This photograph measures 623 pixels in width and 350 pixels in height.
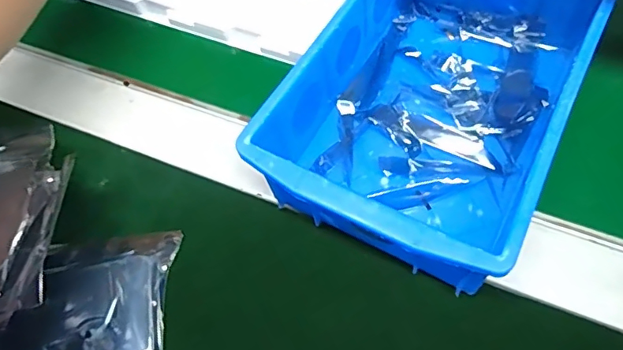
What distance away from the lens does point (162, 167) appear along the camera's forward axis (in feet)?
1.030

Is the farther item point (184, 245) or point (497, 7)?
point (497, 7)

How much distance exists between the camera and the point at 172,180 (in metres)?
0.307

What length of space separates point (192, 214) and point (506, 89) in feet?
0.653

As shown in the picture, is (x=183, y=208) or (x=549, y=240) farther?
(x=183, y=208)

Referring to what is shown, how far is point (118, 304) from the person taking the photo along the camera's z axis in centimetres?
27.4

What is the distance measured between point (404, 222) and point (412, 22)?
18.0 centimetres

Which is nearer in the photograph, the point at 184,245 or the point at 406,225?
the point at 406,225

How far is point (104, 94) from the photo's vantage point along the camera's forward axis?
0.345 metres

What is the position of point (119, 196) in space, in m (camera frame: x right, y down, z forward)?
(-0.112, 0.012, 0.306)

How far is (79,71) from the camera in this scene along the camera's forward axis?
0.351 meters

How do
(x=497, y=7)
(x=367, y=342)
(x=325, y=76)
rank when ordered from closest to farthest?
(x=367, y=342)
(x=325, y=76)
(x=497, y=7)

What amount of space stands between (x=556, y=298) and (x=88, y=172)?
0.889ft

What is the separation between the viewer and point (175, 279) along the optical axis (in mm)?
279

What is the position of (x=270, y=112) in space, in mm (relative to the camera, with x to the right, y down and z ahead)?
(-20, -30, 244)

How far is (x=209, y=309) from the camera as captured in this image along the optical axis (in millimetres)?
267

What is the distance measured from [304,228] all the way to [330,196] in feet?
0.209

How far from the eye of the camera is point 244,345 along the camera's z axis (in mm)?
256

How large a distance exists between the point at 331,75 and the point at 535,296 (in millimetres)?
161

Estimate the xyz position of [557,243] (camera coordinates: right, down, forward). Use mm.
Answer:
(129, 36, 259)

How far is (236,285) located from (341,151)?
9.3cm

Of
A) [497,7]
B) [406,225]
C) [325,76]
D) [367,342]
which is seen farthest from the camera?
[497,7]

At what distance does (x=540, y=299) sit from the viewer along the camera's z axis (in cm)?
25.1
